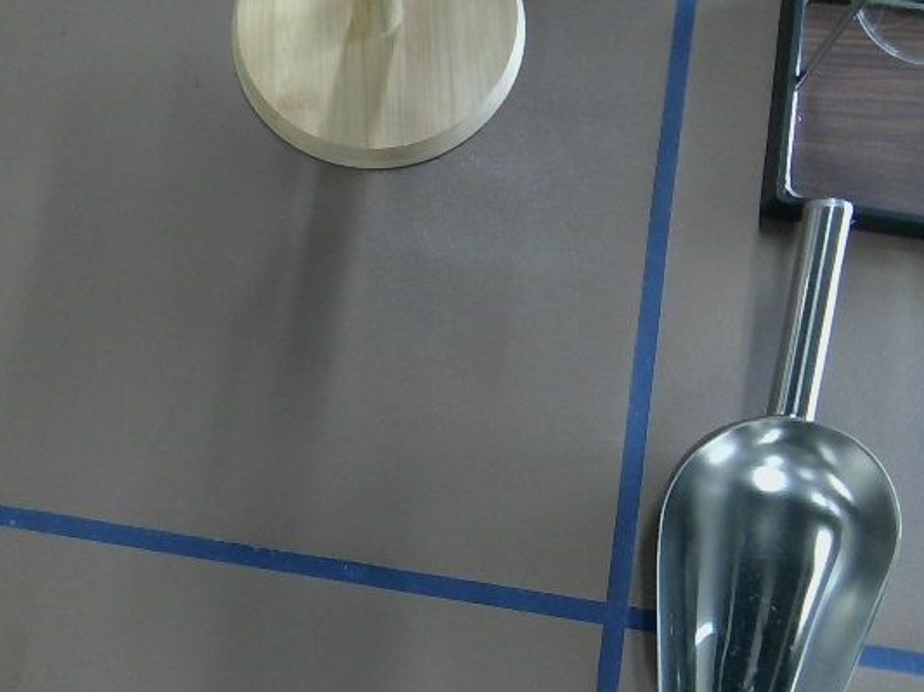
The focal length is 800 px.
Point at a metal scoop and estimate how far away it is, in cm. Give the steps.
Pixel: (765, 581)
Endpoints: (694, 447), (900, 514)
Size in the image = √((900 − 694)² + (514 − 447)²) = 217 px
Actual size ≈ 8.7 cm
Depth = focal length × actual size ÷ size in the image = 800 × 8.7 ÷ 217 = 32.1 cm
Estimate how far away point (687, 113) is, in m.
0.409
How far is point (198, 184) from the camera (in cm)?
41.2
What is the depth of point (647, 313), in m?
0.393
